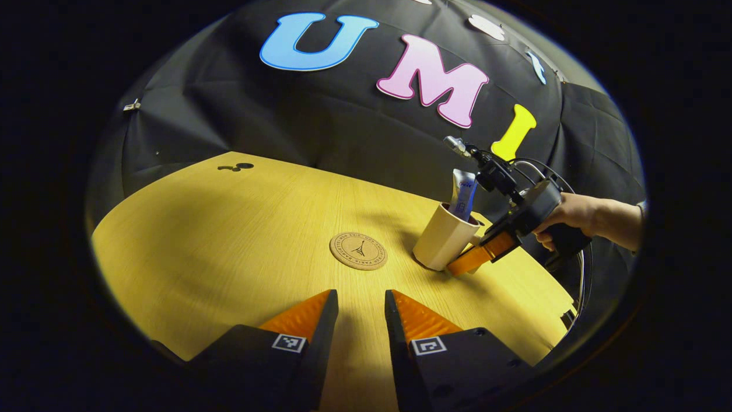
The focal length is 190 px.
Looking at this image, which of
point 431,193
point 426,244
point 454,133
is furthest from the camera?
point 431,193

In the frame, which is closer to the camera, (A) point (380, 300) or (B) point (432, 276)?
(A) point (380, 300)

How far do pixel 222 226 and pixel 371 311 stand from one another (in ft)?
0.767

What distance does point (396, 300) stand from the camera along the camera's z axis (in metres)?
0.123

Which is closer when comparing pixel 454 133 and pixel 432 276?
pixel 432 276

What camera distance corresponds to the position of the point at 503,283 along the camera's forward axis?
0.281m

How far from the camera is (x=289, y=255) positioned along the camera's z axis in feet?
0.703

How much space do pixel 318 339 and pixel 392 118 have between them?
0.590 metres

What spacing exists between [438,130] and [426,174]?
188 millimetres

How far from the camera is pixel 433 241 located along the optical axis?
0.280 m

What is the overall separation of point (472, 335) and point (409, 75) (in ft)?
2.092

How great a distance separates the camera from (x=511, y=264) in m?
0.379

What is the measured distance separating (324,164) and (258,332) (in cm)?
58.5

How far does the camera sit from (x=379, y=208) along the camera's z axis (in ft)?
1.494

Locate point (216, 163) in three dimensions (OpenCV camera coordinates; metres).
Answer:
(-0.420, -0.139, 0.386)

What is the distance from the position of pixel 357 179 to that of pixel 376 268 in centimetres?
44.2

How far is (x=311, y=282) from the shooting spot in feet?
0.610

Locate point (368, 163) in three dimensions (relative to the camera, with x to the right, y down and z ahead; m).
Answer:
(0.008, -0.161, 0.603)

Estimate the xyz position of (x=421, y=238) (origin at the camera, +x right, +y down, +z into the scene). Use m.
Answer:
(0.095, 0.064, 0.305)

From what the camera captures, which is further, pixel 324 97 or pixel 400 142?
pixel 400 142

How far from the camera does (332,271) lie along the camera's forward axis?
0.701 ft

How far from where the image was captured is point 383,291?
0.205 m

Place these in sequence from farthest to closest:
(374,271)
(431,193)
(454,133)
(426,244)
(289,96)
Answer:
(431,193) → (454,133) → (289,96) → (426,244) → (374,271)
